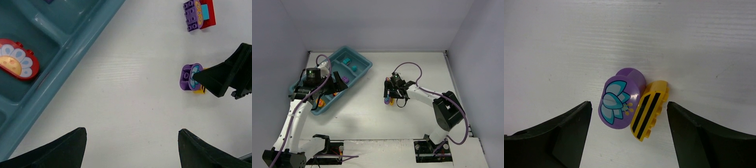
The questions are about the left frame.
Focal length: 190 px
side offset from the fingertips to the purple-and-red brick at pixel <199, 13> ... 14 centimetres right
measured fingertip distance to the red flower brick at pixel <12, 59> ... 21 centimetres
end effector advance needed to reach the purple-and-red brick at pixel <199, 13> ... 34 centimetres
